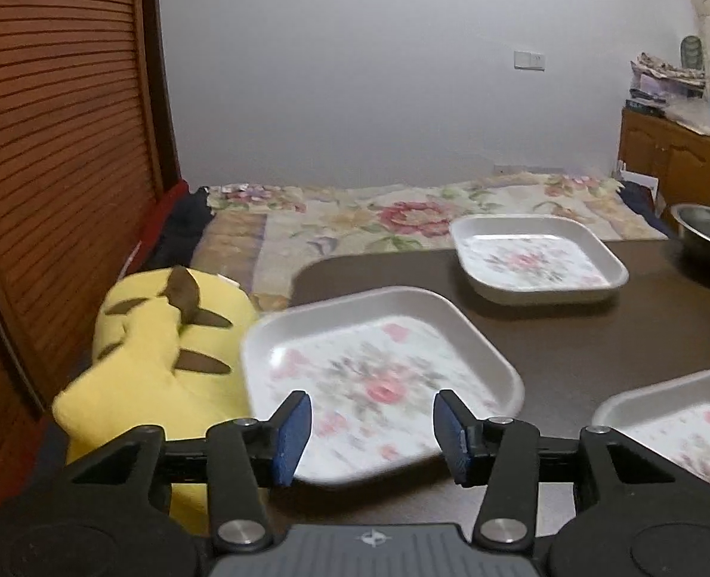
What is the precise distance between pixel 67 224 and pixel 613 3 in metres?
2.521

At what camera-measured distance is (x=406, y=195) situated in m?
1.389

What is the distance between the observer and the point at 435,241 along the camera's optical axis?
106.7 cm

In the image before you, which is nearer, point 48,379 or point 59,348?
point 48,379

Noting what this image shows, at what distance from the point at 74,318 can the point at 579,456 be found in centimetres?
84.6

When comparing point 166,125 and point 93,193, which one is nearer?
point 93,193

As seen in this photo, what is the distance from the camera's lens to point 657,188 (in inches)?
69.79

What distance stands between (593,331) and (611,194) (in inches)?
50.16

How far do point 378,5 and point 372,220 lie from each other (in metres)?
1.250

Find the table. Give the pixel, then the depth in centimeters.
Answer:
(582, 356), 28.0 centimeters

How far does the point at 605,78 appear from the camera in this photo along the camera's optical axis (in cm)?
189.1

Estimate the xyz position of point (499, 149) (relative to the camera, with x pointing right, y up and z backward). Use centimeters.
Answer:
(73.1, 71.5, -211.0)

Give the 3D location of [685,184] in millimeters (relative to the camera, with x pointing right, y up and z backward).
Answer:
(1481, 483, -1560)

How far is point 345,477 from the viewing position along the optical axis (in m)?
0.197

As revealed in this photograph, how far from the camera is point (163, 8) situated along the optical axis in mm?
1691

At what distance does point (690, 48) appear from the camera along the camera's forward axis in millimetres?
1642

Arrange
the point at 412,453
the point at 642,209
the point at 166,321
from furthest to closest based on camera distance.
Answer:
the point at 642,209 → the point at 166,321 → the point at 412,453

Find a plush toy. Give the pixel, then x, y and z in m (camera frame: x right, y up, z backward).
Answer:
[158,356], at (-0.192, -0.065, -0.399)

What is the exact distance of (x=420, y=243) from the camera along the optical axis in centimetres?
106.4
